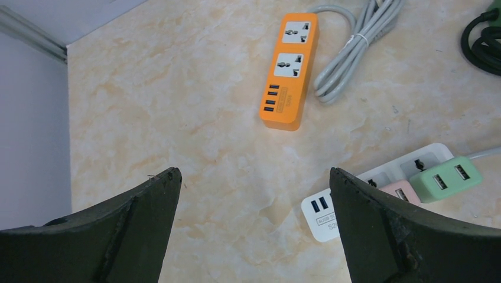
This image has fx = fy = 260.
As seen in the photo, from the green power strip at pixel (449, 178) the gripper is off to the left.
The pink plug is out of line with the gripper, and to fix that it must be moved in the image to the left.
